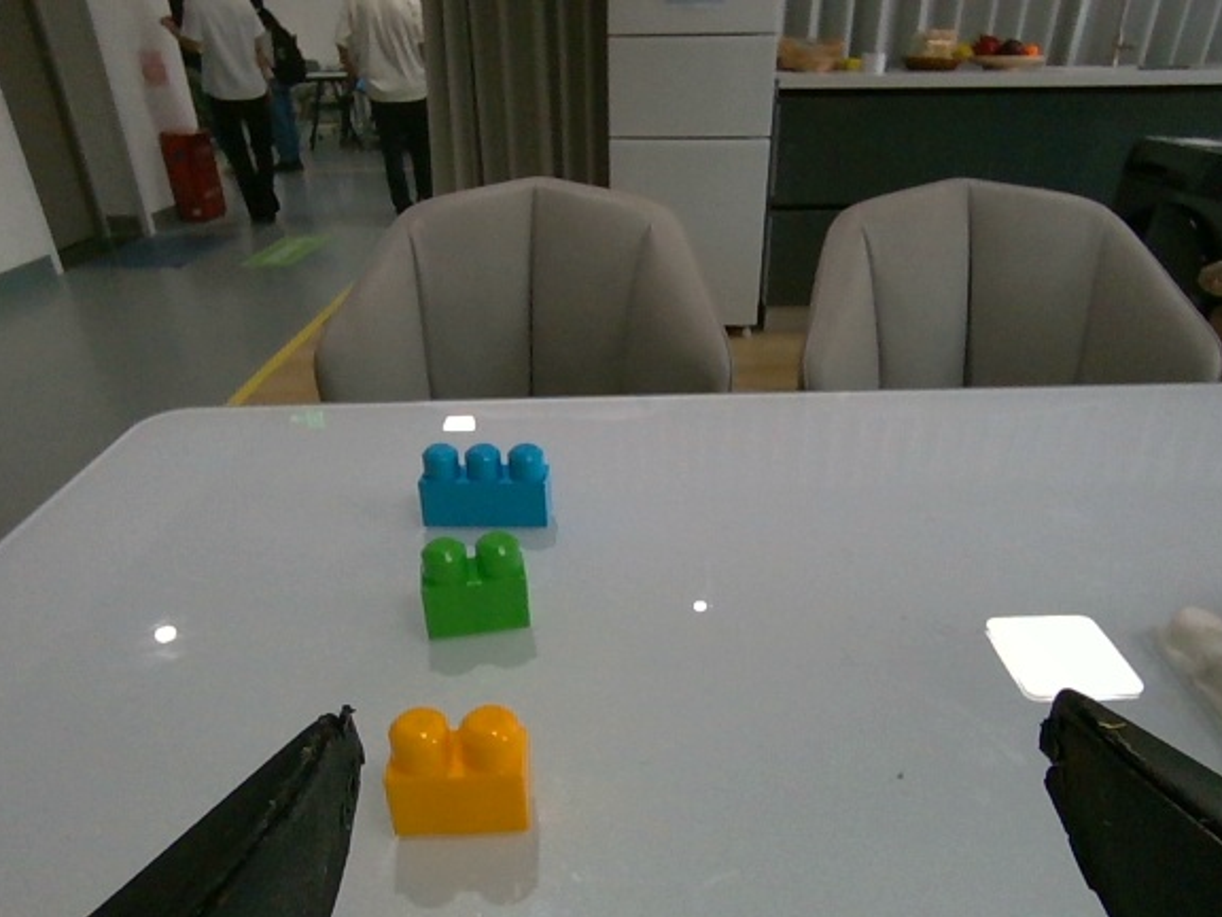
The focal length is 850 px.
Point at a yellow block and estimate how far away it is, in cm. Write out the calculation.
Location: (457, 771)
Edges: (386, 774), (528, 768)
Size in the image = √((528 − 386)² + (774 − 768)²) = 142 px
True size ≈ 6.4 cm
Depth = focal length × true size / size in the image = 850 × 6.4 / 142 = 38.3 cm
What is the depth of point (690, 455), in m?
0.764
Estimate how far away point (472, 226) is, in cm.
100.2
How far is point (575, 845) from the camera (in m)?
0.395
